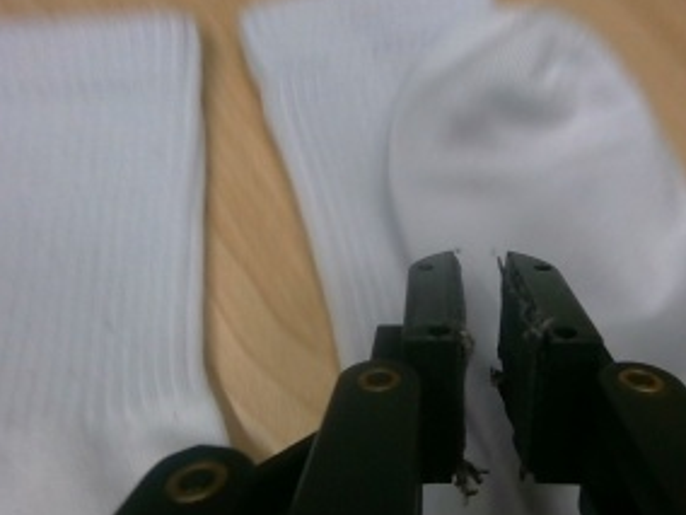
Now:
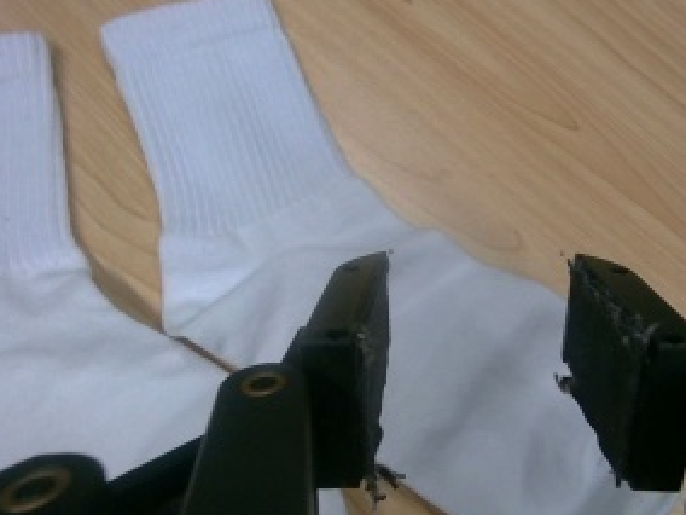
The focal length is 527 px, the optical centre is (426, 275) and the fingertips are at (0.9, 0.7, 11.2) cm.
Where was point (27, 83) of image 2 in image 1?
[165, 93]
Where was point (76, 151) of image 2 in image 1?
[221, 216]
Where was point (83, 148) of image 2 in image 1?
[231, 213]
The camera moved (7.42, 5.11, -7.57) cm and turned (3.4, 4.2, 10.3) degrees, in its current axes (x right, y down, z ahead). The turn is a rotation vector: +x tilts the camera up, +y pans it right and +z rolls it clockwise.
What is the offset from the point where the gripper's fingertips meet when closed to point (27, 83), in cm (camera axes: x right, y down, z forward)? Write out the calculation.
Same point in image 1: (165, 93)
Lens distortion: small
With the camera's turn undone = (165, 93) rotated by (-3.4, -4.2, -10.3) degrees = (93, 174)
Parallax in y = 174 - 83 = 91 px
Pixels from centre = 174 - 275 = -101 px
Depth = (focal length * move down - pixels from centre * move ahead) / parallax = (527 * 5.11 - (-101) * (-7.57)) / 91 = (2692.97 - 764.57) / 91 = 1928.4 / 91 = 21.2 cm
Right of the camera: about -16.3 cm
Down from the camera: about -7.8 cm
Offset = (right, down, depth) - fingertips = (-16.3, -7.8, 21.2) - (0.9, 0.7, 11.2) = (-17.2, -8.5, 10.0) cm
Between the fingers? no
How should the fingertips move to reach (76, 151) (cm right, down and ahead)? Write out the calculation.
Same point in image 1: (221, 216)
Lens distortion: small
With the camera's turn undone = (221, 216) rotated by (-3.4, -4.2, -10.3) degrees = (171, 288)
Parallax in y = 288 - 151 = 137 px
Pixels from centre = 288 - 275 = 13 px
Depth = (focal length * move down - pixels from centre * move ahead) / parallax = (527 * 5.11 - 13 * (-7.57)) / 137 = (2692.97 - (-98.41)) / 137 = 2791.38 / 137 = 20.4 cm
Right of the camera: about -13.7 cm
Down from the camera: about -4.8 cm
Offset = (right, down, depth) - fingertips = (-13.7, -4.8, 20.4) - (0.9, 0.7, 11.2) = (-14.6, -5.5, 9.2) cm
Between the fingers? no
